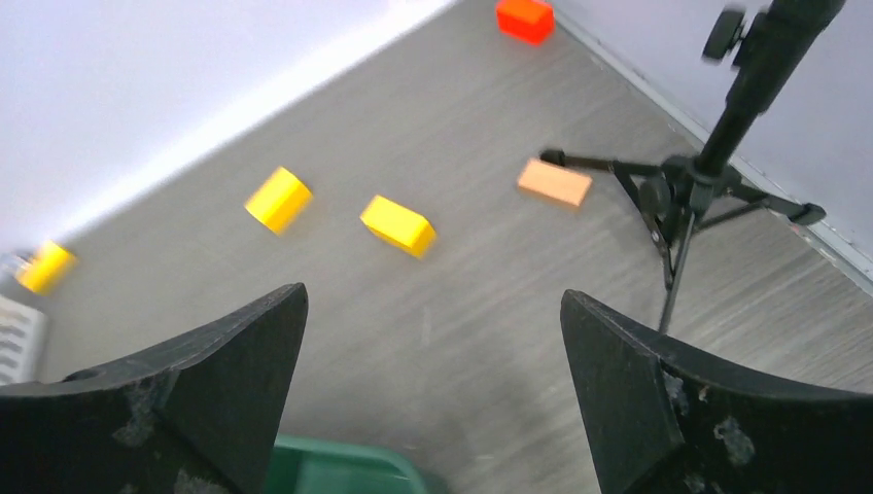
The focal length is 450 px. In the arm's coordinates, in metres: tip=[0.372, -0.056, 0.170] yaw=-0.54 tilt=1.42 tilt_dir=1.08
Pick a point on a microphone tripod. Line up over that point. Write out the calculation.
Microphone tripod: pixel (677, 190)
Where the gripper would land: (510, 397)
Offset right in the image ≈ 0.113 m
Offset up in the image ≈ 0.093 m
Image right, in the arm's axes = (cos(yaw), sin(yaw)) = (cos(-0.54), sin(-0.54)) = (0.858, -0.514)
Image up, in the arm's axes = (-sin(yaw), cos(yaw)) = (0.514, 0.858)
Move = offset right × image right + offset up × image up = 0.113 × (0.858, -0.514) + 0.093 × (0.514, 0.858) = (0.145, 0.022) m
Target = tip + move = (0.372, -0.056) + (0.145, 0.022) = (0.517, -0.034) m
Length of the move = √(0.145² + 0.022²) = 0.147 m
Lined up before moving (within 0.02 m)? 0.147 ≥ 0.02, so no
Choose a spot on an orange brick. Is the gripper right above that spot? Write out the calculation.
Orange brick: pixel (550, 182)
Where the gripper would land: (510, 397)
Offset right in the image ≈ 0.045 m
Offset up in the image ≈ 0.151 m
Image right, in the arm's axes = (cos(yaw), sin(yaw)) = (cos(-0.54), sin(-0.54)) = (0.858, -0.514)
Image up, in the arm's axes = (-sin(yaw), cos(yaw)) = (0.514, 0.858)
Move = offset right × image right + offset up × image up = 0.045 × (0.858, -0.514) + 0.151 × (0.514, 0.858) = (0.116, 0.106) m
Target = tip + move = (0.372, -0.056) + (0.116, 0.106) = (0.488, 0.050) m
Length of the move = √(0.116² + 0.106²) = 0.157 m
Lined up (within 0.02 m)? 0.157 ≥ 0.02, so no
